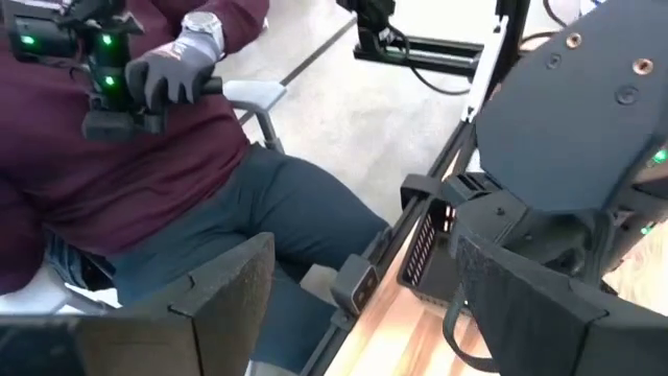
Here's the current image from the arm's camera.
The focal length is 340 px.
Pixel (x=344, y=38) vs pixel (x=554, y=345): is the first one nearer the camera? Yes or no?
No
Pixel (x=286, y=118) vs pixel (x=290, y=358): is the first one nearer the camera? Yes or no?
No
Pixel (x=366, y=261) vs pixel (x=387, y=110): is the first one nearer the camera? Yes or no?
Yes
Quick check: how far is pixel (x=554, y=345) from pixel (x=378, y=186)? I need it in m.
It's about 1.50 m.
Pixel (x=387, y=110) and pixel (x=290, y=358): distance? I need it in m.
~1.57 m
At what distance from the camera does pixel (x=378, y=186) appear? I need it in m.
1.55 m.
